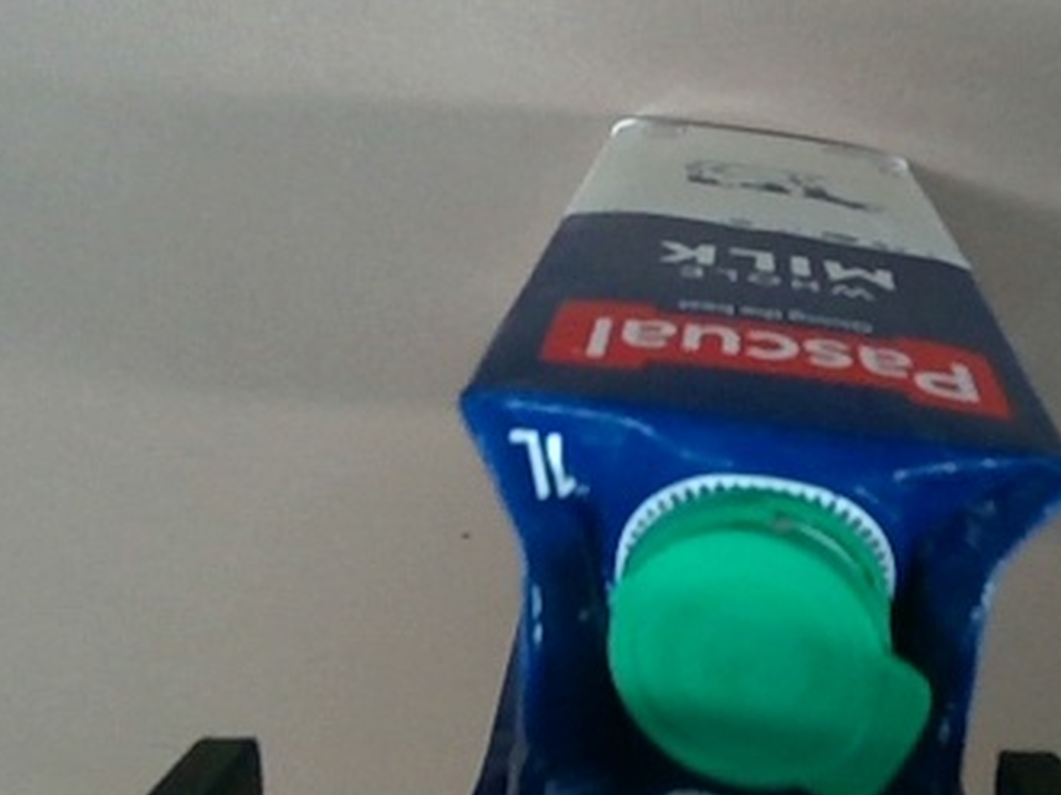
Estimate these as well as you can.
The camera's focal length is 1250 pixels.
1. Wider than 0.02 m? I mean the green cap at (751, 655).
Yes.
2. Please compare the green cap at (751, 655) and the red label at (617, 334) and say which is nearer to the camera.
The green cap.
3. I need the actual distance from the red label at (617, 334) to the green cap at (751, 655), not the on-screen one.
0.048 m.
